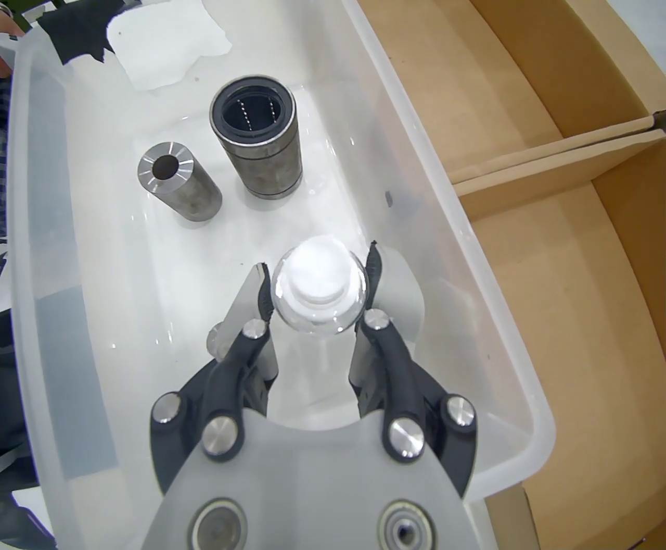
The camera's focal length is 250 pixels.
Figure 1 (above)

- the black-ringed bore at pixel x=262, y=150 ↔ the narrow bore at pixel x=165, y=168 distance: 7 centimeters.
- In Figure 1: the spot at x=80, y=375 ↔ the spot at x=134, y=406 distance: 5 centimeters.
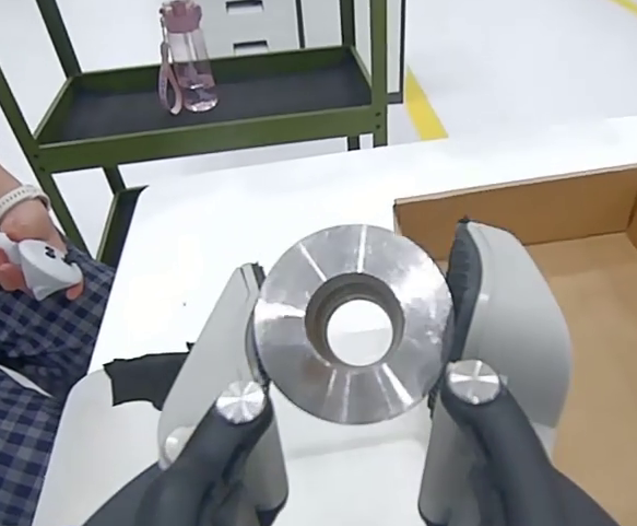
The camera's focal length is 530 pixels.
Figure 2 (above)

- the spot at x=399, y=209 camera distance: 41 centimeters.
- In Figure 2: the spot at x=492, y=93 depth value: 199 centimeters.
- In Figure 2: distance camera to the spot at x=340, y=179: 55 centimeters.
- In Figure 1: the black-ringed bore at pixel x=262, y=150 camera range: 14 centimeters.
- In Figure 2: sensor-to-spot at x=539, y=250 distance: 43 centimeters.
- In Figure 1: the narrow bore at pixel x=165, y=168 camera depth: 17 centimeters.
